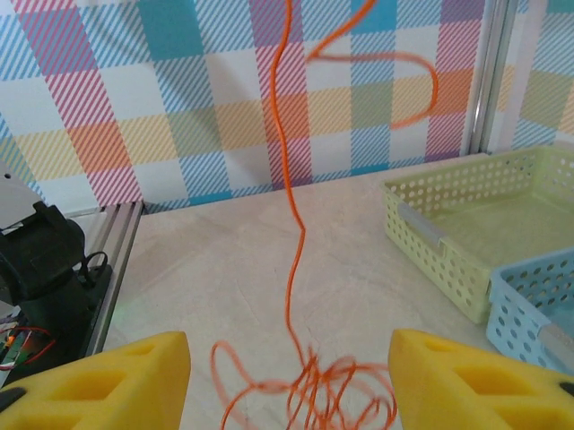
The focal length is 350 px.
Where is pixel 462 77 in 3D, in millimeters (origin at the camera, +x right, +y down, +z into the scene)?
(365, -282, 710)

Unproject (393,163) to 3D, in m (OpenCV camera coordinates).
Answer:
(0.244, -0.117, 0.778)

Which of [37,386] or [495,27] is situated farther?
[495,27]

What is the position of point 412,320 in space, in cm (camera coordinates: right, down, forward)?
(14.0, 11.3, 38.1)

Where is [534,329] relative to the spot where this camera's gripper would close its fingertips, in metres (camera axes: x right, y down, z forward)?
(0.200, 0.055, 0.185)

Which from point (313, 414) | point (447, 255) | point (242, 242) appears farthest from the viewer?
point (242, 242)

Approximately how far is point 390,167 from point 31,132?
2.284 ft

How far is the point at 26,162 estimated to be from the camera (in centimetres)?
63.3

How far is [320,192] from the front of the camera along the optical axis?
2.148ft

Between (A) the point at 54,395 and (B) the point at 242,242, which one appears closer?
(A) the point at 54,395

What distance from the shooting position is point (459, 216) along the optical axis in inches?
20.98

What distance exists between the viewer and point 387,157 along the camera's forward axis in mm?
767

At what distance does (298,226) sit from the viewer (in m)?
0.565

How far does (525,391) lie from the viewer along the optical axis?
63mm

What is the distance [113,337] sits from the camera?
1.324ft

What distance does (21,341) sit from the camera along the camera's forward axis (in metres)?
0.397

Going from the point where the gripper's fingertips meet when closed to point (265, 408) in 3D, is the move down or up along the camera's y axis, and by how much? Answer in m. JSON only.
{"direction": "down", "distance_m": 0.137}

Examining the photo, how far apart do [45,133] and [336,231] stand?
0.527m

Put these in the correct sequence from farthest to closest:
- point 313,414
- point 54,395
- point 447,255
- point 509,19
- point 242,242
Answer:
point 509,19 > point 242,242 > point 447,255 > point 313,414 > point 54,395

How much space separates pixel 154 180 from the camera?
68.7 centimetres

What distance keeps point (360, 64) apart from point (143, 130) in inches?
16.48

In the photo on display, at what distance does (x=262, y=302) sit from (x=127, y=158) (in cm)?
41.0

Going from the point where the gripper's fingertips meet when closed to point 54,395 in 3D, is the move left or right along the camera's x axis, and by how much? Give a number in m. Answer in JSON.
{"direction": "left", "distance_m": 0.043}

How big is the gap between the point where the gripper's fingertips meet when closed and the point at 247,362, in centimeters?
29.0

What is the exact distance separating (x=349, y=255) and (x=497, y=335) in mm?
202

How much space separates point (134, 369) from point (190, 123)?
625 mm

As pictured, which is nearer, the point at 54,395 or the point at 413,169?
the point at 54,395
